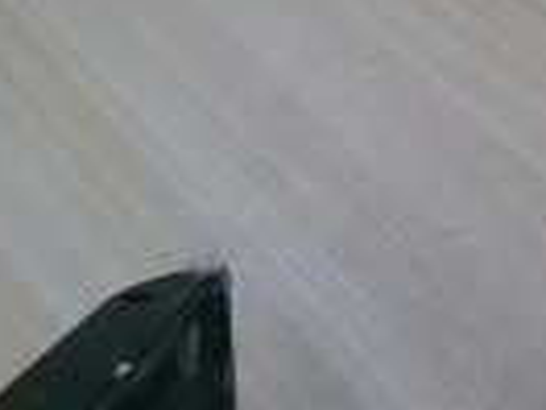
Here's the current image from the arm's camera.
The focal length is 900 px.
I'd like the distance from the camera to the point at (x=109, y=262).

~0.153 meters

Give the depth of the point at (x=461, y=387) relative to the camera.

~0.136 meters

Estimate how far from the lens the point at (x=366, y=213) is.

~0.155 meters

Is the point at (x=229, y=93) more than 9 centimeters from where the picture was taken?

yes

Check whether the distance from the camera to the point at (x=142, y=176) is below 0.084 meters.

no

